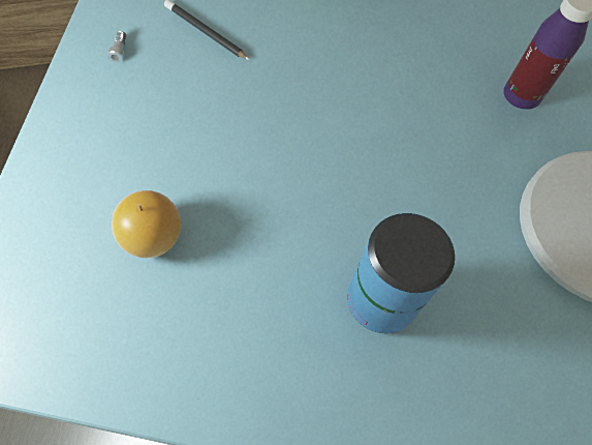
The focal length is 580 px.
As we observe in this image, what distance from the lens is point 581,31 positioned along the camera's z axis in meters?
0.575

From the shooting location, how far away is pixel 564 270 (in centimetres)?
56.8

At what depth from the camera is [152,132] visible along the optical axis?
629 mm

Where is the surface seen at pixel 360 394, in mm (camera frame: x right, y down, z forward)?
(56, 152, 522)

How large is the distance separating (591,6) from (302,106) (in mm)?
287

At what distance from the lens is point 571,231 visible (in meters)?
0.587

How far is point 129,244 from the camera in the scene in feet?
1.720

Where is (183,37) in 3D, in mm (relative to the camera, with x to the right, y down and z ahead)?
(-135, -220, 691)

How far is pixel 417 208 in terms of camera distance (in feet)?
1.995

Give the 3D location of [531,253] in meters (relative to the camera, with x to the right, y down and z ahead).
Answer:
(0.228, 0.030, 0.588)

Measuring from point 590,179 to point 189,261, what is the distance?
1.345ft

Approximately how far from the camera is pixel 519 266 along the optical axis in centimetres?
58.7

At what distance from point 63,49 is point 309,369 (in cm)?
46.6

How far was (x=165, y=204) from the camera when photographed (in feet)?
1.754

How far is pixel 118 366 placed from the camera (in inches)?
20.39

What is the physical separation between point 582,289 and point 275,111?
352 millimetres

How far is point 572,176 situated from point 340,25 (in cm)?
31.1

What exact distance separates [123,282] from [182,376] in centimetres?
10.9
